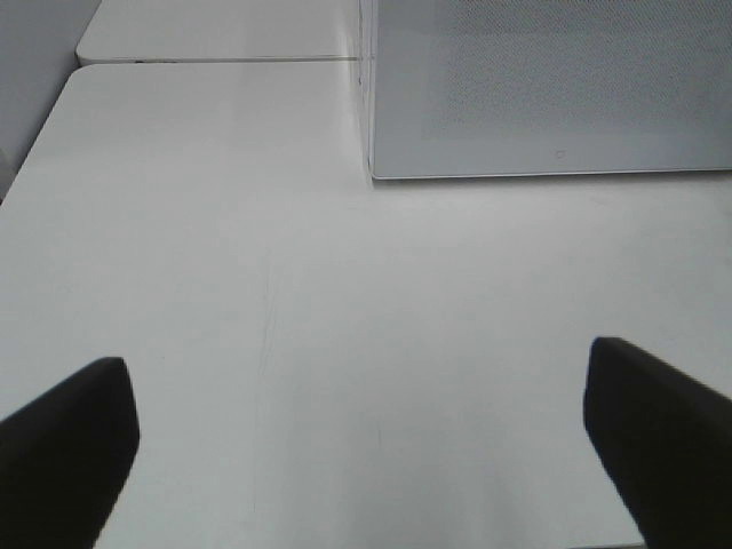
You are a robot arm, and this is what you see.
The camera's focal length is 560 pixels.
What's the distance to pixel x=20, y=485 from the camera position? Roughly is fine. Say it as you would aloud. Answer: three inches
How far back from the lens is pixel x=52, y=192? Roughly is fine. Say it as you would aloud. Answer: twenty-one inches
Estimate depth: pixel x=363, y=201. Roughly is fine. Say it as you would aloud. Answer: twenty-one inches
